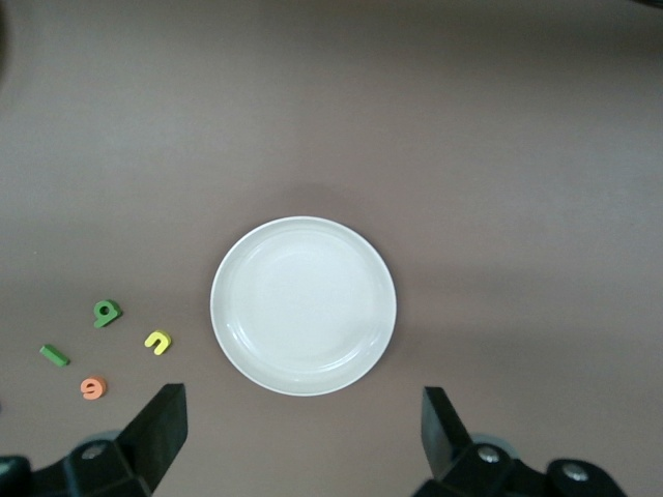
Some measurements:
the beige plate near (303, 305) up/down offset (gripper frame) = 1.4 inches down
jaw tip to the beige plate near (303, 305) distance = 11.3 inches
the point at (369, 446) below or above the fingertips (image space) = below
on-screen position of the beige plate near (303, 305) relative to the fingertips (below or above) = above
